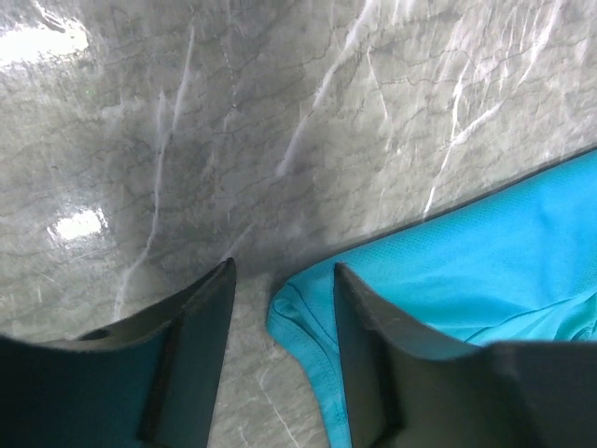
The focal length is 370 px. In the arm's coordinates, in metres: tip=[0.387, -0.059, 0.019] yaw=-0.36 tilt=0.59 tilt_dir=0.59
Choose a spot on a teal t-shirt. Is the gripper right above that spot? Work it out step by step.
Teal t-shirt: pixel (303, 308)
Spot straight below the gripper: (274, 257)
Gap right in the image ~ 0.012 m
Gap up in the image ~ -0.026 m
Image right, in the arm's axes = (cos(yaw), sin(yaw)) = (cos(-0.36), sin(-0.36)) = (0.936, -0.352)
Image up, in the arm's axes = (-sin(yaw), cos(yaw)) = (0.352, 0.936)
Move = gap right * image right + gap up * image up = 0.012 * (0.936, -0.352) + (-0.026) * (0.352, 0.936) = (0.002, -0.029) m
Goal = tip + move = (0.387, -0.059) + (0.002, -0.029) = (0.389, -0.088) m
Length of the move = sqrt(0.002**2 + (-0.029)**2) = 0.029 m
Lined up (within 0.02 m)? 0.029 >= 0.02, so no
